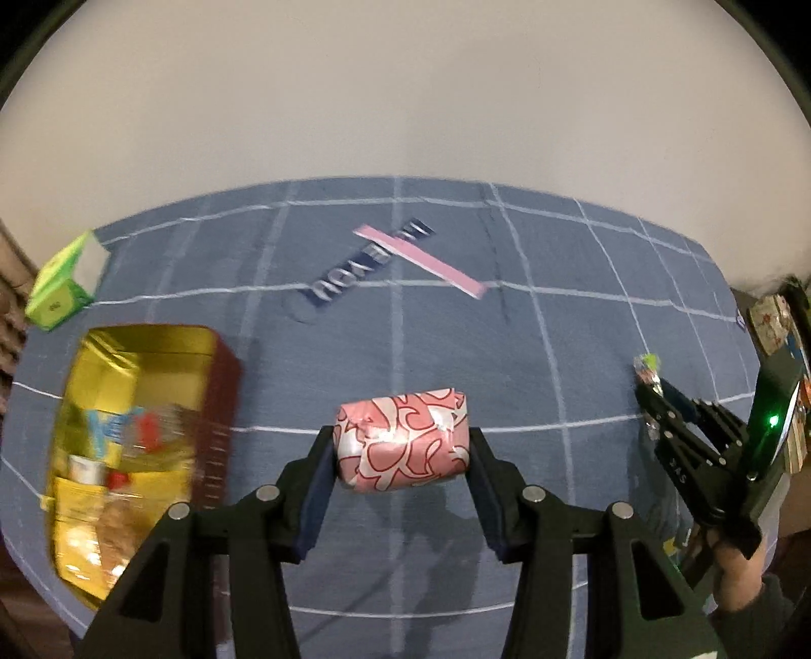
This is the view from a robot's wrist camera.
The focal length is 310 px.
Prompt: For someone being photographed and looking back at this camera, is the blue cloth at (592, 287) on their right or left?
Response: Left.

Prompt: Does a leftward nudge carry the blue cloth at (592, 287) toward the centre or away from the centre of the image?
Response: Toward the centre.

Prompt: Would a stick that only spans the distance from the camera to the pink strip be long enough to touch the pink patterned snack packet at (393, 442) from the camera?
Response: Yes.

